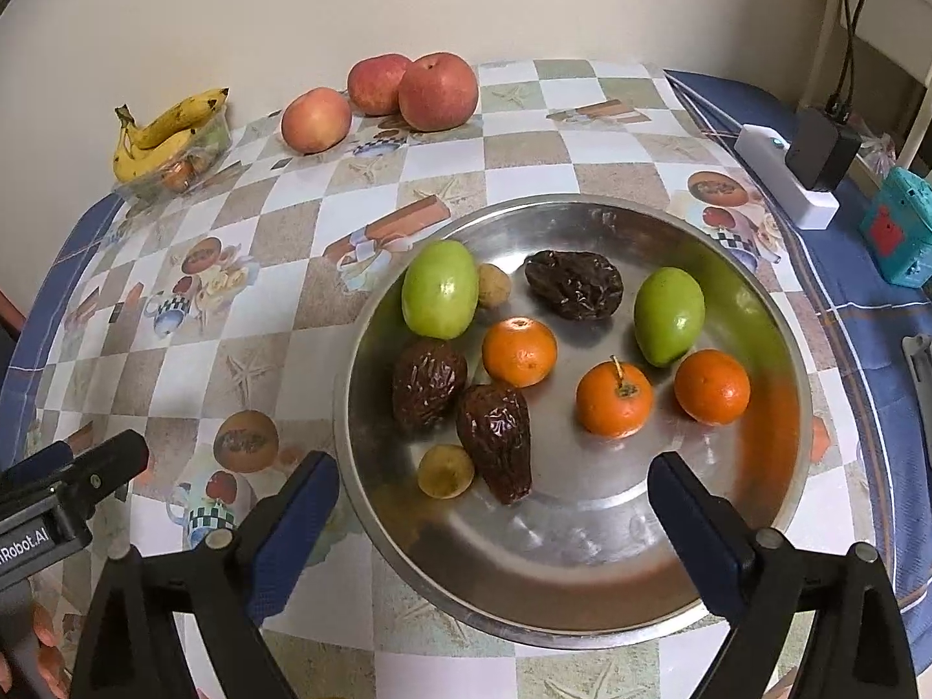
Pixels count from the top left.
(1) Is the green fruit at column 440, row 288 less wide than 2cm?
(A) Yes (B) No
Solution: (B) No
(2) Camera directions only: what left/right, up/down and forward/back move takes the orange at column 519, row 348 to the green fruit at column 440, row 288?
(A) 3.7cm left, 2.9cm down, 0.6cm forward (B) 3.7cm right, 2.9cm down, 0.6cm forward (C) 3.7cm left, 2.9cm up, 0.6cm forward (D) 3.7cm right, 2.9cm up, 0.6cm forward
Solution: (C) 3.7cm left, 2.9cm up, 0.6cm forward
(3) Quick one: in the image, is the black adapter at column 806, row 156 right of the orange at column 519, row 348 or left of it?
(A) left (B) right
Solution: (B) right
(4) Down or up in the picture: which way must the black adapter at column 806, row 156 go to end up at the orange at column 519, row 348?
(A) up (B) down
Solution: (B) down
